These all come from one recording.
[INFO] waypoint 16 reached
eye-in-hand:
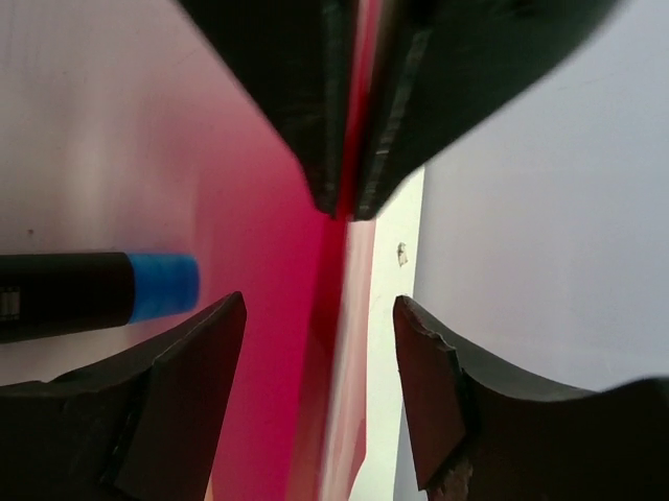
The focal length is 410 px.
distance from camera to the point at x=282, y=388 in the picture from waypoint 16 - 259 millimeters
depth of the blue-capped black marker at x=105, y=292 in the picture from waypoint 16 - 139 millimeters
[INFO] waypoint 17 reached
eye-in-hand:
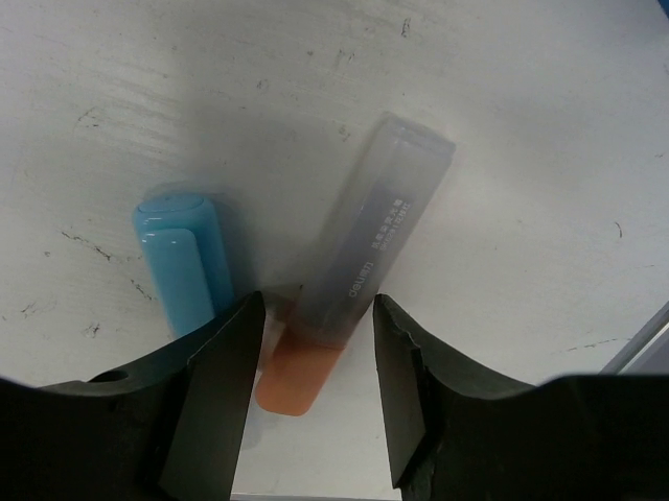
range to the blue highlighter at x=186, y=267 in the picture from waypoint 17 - 117 millimeters
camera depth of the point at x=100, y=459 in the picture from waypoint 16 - 62 millimeters
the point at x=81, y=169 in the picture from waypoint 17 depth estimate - 114 millimeters
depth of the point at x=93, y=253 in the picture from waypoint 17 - 129 millimeters
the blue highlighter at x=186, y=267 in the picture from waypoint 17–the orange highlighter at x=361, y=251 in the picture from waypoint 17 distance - 54 millimeters
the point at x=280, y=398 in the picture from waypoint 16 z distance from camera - 259 millimeters
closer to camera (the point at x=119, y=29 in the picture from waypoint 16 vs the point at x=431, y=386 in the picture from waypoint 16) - the point at x=431, y=386 in the picture from waypoint 16
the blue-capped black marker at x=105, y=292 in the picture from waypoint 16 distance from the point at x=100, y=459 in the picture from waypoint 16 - 91 millimeters
